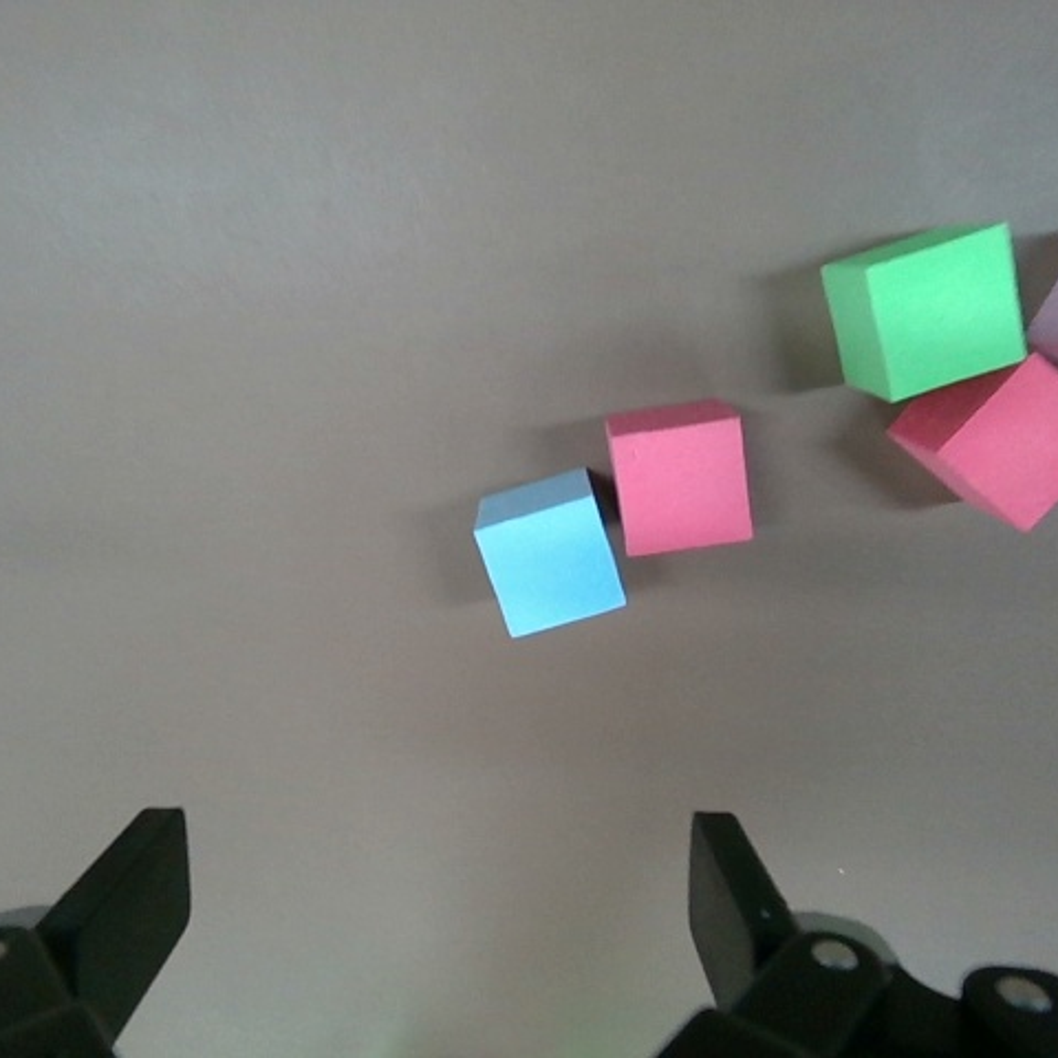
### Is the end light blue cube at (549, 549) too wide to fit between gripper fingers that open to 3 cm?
yes

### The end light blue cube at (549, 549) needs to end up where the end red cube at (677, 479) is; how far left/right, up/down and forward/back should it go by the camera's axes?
right 6 cm, up 3 cm, back 1 cm

